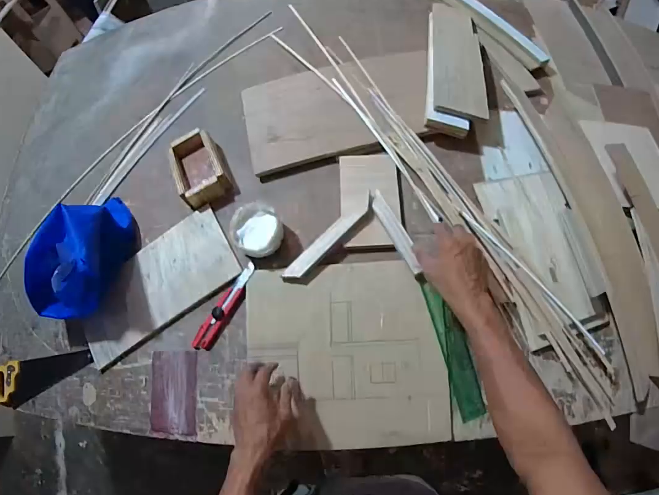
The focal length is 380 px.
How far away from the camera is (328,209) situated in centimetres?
68.3

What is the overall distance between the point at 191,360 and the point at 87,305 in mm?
222

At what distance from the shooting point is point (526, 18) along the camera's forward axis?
0.825 metres

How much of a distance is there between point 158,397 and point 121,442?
3.205ft

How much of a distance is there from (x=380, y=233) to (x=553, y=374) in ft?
1.337

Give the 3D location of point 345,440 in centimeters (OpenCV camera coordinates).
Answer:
(2.2, 30.5, 54.7)

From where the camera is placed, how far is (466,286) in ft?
1.553

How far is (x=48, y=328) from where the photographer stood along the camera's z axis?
2.197 feet

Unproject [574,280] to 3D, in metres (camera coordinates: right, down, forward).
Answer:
(0.426, 0.047, 0.559)

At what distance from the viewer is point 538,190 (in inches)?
25.57

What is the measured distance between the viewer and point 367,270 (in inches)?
24.91

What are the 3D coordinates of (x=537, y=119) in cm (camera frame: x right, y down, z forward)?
(43.6, -28.9, 69.1)

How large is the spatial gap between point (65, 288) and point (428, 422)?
2.274 feet

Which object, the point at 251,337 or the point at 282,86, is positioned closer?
the point at 251,337

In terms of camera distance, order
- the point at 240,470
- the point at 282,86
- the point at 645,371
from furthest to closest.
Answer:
the point at 282,86 → the point at 645,371 → the point at 240,470

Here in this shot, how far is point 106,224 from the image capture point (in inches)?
24.88

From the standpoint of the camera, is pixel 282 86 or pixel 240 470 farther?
pixel 282 86

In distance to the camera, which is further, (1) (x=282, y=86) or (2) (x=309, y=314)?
(1) (x=282, y=86)

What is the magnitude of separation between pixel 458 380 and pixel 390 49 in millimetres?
758

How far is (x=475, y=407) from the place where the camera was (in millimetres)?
557

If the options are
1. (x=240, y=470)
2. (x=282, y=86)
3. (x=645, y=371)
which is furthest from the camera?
(x=282, y=86)

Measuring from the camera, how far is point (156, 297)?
2.156 feet

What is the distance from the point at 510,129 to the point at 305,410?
0.686 m
